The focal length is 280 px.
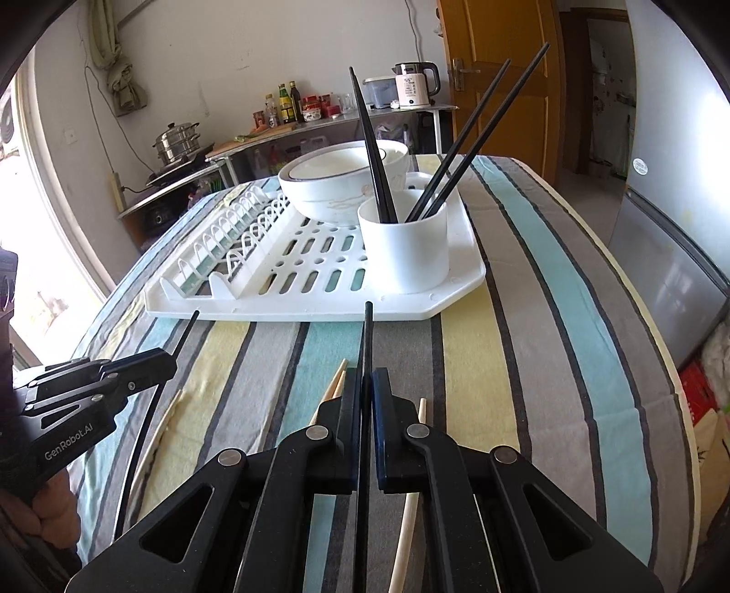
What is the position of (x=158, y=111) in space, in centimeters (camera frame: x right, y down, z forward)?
(-127.9, -122.0, 107.9)

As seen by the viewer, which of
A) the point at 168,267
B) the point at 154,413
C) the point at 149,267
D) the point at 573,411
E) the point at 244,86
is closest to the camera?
the point at 573,411

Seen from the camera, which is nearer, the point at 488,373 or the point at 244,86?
the point at 488,373

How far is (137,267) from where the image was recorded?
402 millimetres

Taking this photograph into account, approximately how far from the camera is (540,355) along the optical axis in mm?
170

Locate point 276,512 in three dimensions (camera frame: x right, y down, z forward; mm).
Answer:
(-19, 46, 48)

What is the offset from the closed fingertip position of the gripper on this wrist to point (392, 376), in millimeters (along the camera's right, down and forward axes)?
(18, 10, 52)

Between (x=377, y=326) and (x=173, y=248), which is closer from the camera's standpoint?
(x=377, y=326)

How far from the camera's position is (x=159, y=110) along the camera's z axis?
1.073 meters

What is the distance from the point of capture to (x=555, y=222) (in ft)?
0.922

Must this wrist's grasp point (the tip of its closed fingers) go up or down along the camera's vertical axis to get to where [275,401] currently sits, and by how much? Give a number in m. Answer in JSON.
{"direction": "down", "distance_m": 0.028}

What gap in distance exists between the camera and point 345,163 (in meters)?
0.333

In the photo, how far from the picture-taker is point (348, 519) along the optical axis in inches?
4.71

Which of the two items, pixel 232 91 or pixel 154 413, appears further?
pixel 232 91

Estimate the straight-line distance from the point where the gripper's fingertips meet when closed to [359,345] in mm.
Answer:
72

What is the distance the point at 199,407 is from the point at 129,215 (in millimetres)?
1632

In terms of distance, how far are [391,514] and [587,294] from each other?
0.239 m

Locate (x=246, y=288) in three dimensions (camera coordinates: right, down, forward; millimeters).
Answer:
(-116, -18, 264)

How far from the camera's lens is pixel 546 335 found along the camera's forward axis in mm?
179

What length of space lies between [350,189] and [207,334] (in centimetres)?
19.4

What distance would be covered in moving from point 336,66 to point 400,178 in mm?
1504

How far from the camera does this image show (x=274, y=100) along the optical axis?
4.014ft

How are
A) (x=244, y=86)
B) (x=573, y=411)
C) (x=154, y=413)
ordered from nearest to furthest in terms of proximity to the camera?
(x=573, y=411) < (x=154, y=413) < (x=244, y=86)

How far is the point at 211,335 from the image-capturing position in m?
0.236

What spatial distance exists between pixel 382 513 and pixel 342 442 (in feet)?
0.272

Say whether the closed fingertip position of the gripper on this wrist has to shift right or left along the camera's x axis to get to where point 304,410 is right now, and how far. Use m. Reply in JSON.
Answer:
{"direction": "left", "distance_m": 0.039}

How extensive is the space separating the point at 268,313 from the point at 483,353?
0.171m
